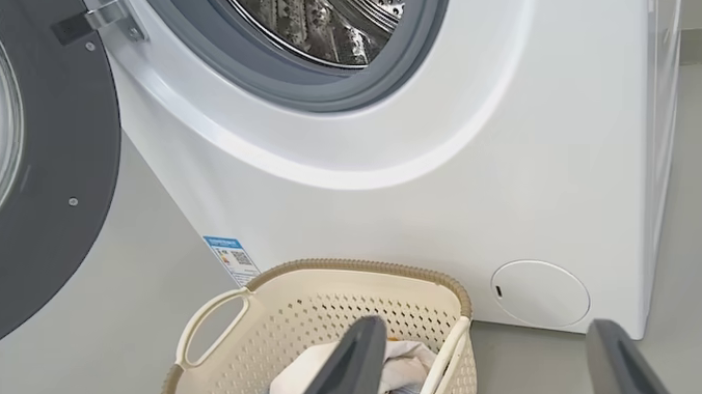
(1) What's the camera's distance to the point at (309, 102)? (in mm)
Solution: 506 millimetres
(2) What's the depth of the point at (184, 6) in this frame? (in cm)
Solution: 52.5 centimetres
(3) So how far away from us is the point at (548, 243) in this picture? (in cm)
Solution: 44.3 centimetres
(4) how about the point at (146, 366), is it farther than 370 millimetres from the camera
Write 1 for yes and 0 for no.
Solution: 1
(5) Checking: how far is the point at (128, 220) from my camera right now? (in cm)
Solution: 118.4 centimetres
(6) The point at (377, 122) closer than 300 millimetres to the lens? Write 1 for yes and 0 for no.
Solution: 0
